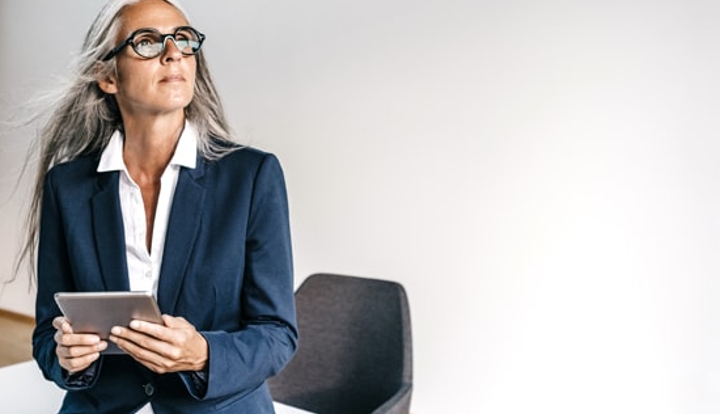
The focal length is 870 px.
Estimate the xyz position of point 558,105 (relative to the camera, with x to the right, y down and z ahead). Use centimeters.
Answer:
(84, -43, 368)

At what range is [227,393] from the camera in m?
1.55

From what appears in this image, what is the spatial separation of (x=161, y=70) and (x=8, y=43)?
5119 mm

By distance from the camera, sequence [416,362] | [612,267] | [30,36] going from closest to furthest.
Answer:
[612,267]
[416,362]
[30,36]

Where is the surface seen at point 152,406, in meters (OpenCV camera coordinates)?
(-0.38, 0.37, 1.60)

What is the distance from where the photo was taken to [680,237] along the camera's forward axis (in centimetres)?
336

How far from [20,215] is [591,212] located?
419cm

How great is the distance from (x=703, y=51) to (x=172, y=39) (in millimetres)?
2333

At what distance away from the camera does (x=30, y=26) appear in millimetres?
6094

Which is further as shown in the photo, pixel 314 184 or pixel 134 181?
pixel 314 184

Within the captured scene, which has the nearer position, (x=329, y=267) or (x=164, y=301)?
(x=164, y=301)

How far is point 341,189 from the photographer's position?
14.6 ft

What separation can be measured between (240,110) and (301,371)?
2567 mm

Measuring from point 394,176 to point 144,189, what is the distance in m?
2.55

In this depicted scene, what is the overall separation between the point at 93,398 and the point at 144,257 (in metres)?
0.28

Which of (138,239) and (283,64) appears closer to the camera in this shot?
(138,239)

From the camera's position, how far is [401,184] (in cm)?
420

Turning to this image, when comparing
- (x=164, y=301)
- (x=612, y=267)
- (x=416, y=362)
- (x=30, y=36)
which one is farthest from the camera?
(x=30, y=36)

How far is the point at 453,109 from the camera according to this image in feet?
13.2

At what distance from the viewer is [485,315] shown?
12.9ft

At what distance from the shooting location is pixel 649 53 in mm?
3421

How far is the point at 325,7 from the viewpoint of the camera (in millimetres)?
4456

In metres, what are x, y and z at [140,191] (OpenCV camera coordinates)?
(-0.43, -0.03, 1.74)
